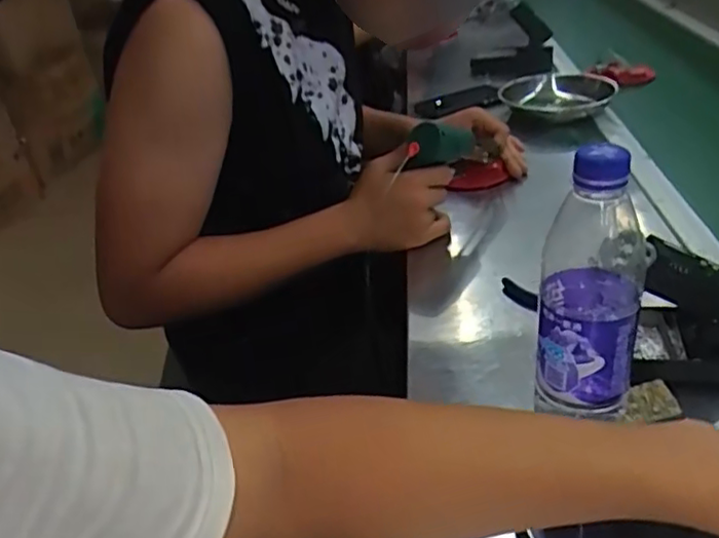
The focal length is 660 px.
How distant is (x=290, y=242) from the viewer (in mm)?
755

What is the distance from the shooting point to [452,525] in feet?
1.144

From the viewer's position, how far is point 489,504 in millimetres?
339

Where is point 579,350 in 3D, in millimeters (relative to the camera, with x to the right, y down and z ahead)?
(140, 52, 419)

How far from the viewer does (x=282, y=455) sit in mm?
341

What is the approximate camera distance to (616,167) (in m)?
0.373

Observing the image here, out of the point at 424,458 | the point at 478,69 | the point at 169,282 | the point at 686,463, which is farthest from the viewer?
the point at 478,69

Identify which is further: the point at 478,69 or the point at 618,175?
the point at 478,69

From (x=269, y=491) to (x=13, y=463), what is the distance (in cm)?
15.8

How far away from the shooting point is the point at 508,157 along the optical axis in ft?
3.020

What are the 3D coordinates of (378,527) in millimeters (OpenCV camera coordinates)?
(10, 138, 353)

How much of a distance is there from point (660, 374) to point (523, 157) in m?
0.503

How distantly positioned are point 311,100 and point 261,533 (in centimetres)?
55.2

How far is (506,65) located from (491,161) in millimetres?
630

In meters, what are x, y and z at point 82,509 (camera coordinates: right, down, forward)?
(-0.096, 0.084, 0.229)

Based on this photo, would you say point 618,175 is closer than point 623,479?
No

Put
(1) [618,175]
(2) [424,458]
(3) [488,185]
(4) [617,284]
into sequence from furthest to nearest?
1. (3) [488,185]
2. (4) [617,284]
3. (1) [618,175]
4. (2) [424,458]

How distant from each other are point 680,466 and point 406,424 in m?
0.131

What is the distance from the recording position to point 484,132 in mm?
909

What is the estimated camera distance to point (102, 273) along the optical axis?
71.2 centimetres

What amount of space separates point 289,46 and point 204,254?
25.5 centimetres

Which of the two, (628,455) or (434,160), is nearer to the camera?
(628,455)

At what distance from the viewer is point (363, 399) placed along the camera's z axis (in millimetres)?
369
